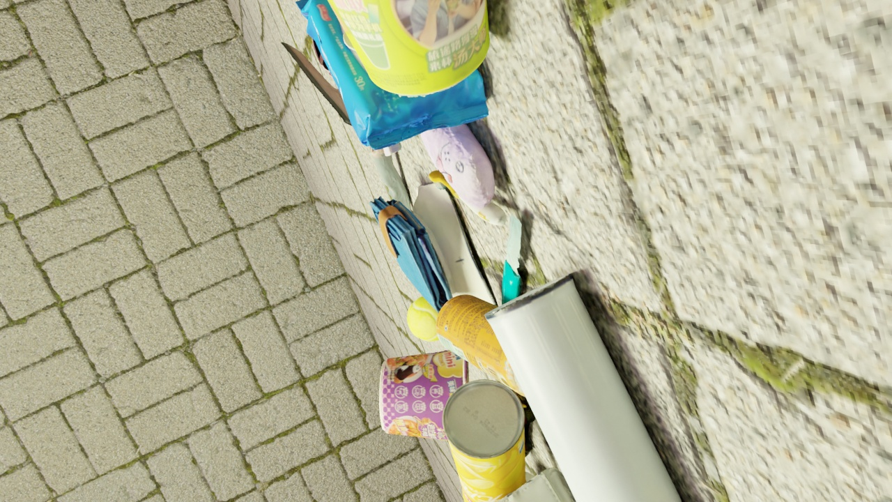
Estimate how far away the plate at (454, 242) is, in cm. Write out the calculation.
Edge pixels: (427, 183), (482, 299)
Real size across the line of sight ≈ 14.6 cm
Apparent size = √((482 − 427)² + (299 − 183)²) = 128 px
Focal length ≈ 640 px
Distance = focal length × real size ÷ apparent size = 640 × 14.6 ÷ 128 = 73.0 cm
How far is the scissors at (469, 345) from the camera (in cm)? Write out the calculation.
Edge pixels: (486, 303), (486, 373)
Real size across the line of sight ≈ 8.1 cm
Apparent size = 373 − 303 = 70 px
Distance = focal length × real size ÷ apparent size = 640 × 8.1 ÷ 70 = 74.1 cm
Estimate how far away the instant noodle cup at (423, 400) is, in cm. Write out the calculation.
Edge pixels: (439, 351), (439, 439)
Real size across the line of sight ≈ 10.0 cm
Apparent size = 439 − 351 = 88 px
Distance = focal length × real size ÷ apparent size = 640 × 10.0 ÷ 88 = 72.7 cm
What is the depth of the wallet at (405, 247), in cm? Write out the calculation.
Edge pixels: (381, 197), (438, 310)
Real size across the line of sight ≈ 13.8 cm
Apparent size = √((438 − 381)² + (310 − 197)²) = 127 px
Distance = focal length × real size ÷ apparent size = 640 × 13.8 ÷ 127 = 69.5 cm
